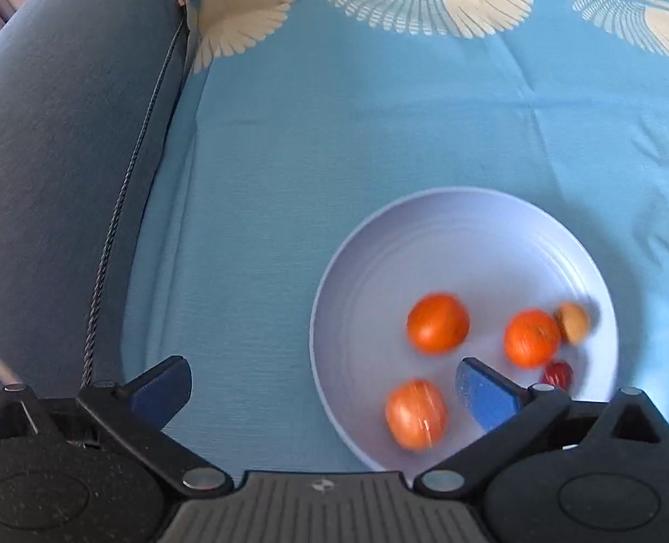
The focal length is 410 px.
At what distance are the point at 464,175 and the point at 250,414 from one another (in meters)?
0.231

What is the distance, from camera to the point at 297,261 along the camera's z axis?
276mm

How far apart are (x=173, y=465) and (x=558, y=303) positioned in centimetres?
25.0

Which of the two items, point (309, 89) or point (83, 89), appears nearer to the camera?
point (83, 89)

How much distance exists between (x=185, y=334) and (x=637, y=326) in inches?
12.47

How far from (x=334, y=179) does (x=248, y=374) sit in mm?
156

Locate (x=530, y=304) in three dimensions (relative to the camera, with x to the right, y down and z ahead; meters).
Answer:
(0.128, 0.022, 0.245)

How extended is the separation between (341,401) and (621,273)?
223 millimetres

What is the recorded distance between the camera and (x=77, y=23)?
24.7cm

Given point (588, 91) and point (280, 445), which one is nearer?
point (280, 445)

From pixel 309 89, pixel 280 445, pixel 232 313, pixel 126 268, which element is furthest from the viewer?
pixel 309 89

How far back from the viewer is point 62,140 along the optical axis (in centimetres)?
22.3

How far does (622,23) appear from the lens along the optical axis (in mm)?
347

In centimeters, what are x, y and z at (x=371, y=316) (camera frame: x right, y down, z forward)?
(2.3, 2.8, 25.2)

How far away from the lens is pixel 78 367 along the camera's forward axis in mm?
215

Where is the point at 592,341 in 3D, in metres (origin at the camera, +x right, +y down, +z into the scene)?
(0.167, 0.046, 0.223)

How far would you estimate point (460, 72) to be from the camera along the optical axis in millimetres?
337

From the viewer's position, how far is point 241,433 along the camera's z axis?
0.756 feet

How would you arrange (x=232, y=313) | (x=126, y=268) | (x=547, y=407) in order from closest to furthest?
(x=547, y=407), (x=232, y=313), (x=126, y=268)

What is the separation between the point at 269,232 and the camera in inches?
11.28

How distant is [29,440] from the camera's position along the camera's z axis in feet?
0.191

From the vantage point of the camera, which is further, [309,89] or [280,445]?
[309,89]

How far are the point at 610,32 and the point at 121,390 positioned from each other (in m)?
0.563
